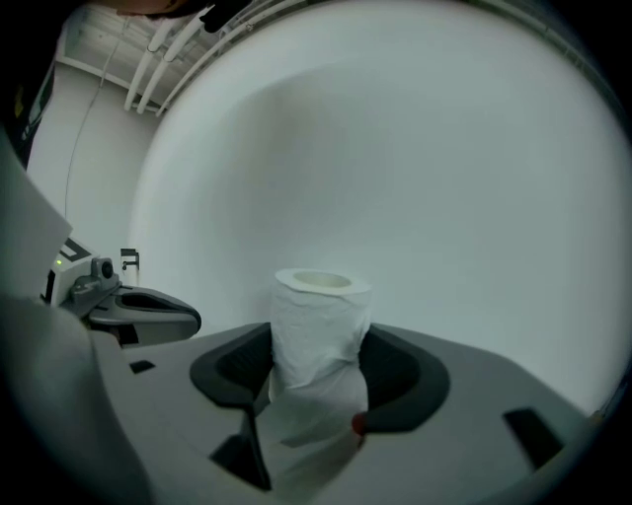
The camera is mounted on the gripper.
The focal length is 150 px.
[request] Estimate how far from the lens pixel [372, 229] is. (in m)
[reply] approx. 0.130 metres
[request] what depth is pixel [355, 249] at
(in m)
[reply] approx. 0.134 metres
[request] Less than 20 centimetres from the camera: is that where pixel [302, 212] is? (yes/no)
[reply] yes
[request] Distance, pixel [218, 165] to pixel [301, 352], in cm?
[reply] approx. 29.8 centimetres
